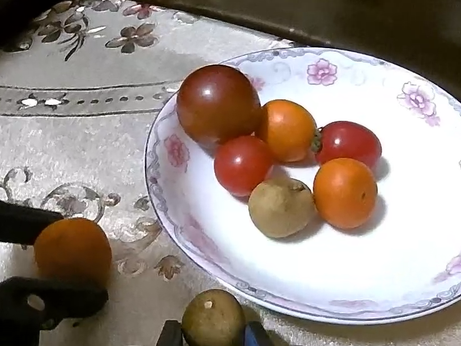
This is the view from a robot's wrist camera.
Input: Check whether the width of the large dark tomato located at (219, 108) is under 6 cm.
Output: yes
Input: Length of the straight line joining the large dark tomato located at (219, 108) and the plate located at (436, 233) (centimetres)?
Output: 11.9 cm or so.
Input: Say the depth of the plate located at (436, 233). I need it in centimetres.
Output: Maybe 18.1 cm.
